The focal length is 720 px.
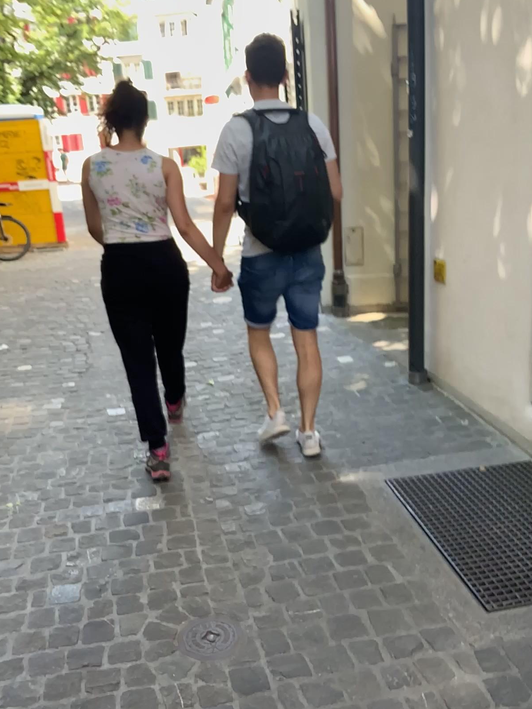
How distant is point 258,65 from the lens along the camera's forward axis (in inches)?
116

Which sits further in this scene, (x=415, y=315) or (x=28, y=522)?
(x=415, y=315)

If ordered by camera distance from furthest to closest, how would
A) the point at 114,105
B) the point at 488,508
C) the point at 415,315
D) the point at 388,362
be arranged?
1. the point at 388,362
2. the point at 415,315
3. the point at 114,105
4. the point at 488,508

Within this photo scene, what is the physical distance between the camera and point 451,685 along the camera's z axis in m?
1.86

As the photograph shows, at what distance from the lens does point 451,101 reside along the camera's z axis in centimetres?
348

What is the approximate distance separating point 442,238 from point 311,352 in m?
1.07

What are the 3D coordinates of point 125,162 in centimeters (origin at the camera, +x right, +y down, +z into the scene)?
(-58, -80, 298)

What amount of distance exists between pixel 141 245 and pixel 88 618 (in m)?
1.52

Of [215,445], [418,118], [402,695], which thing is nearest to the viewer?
[402,695]

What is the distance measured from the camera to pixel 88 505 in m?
2.92

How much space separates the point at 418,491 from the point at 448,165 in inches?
66.0

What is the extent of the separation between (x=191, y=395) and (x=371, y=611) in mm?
2312

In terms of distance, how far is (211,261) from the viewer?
301 cm

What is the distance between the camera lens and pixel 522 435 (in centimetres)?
315

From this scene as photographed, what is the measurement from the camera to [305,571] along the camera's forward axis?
2400 millimetres

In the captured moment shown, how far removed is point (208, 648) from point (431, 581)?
2.46 ft

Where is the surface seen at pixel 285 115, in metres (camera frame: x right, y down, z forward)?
(0.07, -0.94, 2.84)

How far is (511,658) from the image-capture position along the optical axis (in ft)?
6.37

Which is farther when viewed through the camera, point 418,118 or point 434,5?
point 418,118

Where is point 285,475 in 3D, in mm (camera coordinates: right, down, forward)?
(84, 532, 3146)

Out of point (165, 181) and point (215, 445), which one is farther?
point (215, 445)

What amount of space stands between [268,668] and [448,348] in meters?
2.31

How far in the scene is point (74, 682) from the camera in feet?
6.31
